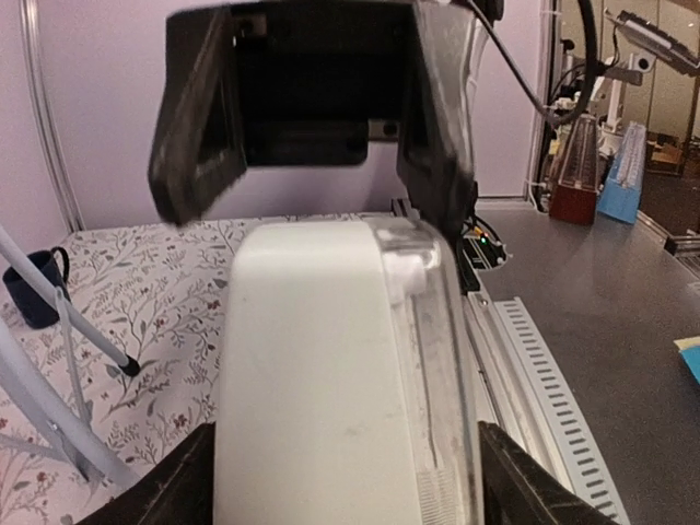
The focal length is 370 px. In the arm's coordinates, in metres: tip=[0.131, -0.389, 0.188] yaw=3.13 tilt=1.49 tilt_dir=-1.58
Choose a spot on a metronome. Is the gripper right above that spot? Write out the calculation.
Metronome: at (328, 383)
Spot straight below the gripper: (347, 445)
Gap right in the image ≈ -0.002 m
Gap up in the image ≈ -0.010 m (measured in the arm's xy plane; from this camera angle, the point appears above the landing spot)
Image right, in the arm's axes = (cos(yaw), sin(yaw)) = (cos(3.13), sin(3.13)) = (-1.000, 0.012)
Image up, in the arm's axes = (-sin(yaw), cos(yaw)) = (-0.012, -1.000)
Move = gap right · image right + gap up · image up = -0.002 · (-1.000, 0.012) + (-0.010) · (-0.012, -1.000) = (0.002, 0.010) m
New position = tip + move = (0.131, -0.389) + (0.002, 0.010) = (0.133, -0.379) m
Length of the move = √(0.002² + 0.010²) = 0.010 m
Lined up (within 0.02 m)? 0.010 < 0.02, so yes
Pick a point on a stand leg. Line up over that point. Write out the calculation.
Stand leg: at (66, 316)
Spot straight below the gripper: (347, 445)
Gap right in the image ≈ -0.219 m
Gap up in the image ≈ 0.119 m
Image right, in the arm's axes = (cos(yaw), sin(yaw)) = (cos(3.13), sin(3.13)) = (-1.000, 0.012)
Image up, in the arm's axes = (-sin(yaw), cos(yaw)) = (-0.012, -1.000)
Move = gap right · image right + gap up · image up = -0.219 · (-1.000, 0.012) + 0.119 · (-0.012, -1.000) = (0.218, -0.122) m
New position = tip + move = (0.131, -0.389) + (0.218, -0.122) = (0.349, -0.511) m
Length of the move = √(0.218² + (-0.122)²) = 0.250 m
Lined up before moving (within 0.02 m)? 0.250 ≥ 0.02, so no
